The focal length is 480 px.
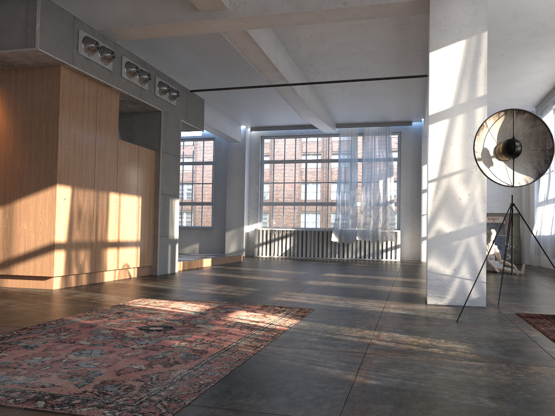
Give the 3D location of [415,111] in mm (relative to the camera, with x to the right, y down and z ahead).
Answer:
(3079, -2800, 12530)

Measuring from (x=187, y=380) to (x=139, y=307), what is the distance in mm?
2267

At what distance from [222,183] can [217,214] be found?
3.26 feet

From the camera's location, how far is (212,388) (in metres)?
2.22

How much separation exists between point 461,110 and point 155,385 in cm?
418

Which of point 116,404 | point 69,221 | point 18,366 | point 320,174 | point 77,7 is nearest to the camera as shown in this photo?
point 116,404

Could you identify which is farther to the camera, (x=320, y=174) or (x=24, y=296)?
(x=320, y=174)

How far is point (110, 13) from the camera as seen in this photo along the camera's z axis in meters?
6.30

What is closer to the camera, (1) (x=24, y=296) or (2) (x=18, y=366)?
(2) (x=18, y=366)

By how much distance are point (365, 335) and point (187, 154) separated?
13046mm

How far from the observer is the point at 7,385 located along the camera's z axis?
7.17ft

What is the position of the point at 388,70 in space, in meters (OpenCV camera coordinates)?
(1.78, -2.92, 9.47)

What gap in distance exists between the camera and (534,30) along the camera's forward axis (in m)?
7.53

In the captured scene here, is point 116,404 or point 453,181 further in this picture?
point 453,181

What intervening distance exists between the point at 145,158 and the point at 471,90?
16.4 feet

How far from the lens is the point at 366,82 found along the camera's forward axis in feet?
33.6

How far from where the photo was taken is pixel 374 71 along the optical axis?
955 cm

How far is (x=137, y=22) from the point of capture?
6.20 m

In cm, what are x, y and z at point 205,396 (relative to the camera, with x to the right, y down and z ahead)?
(-40, 78, 210)

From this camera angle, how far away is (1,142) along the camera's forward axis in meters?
5.95

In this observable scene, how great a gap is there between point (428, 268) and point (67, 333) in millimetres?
3478

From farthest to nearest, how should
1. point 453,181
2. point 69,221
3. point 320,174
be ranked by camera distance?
point 320,174, point 69,221, point 453,181

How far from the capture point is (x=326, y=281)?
732 centimetres
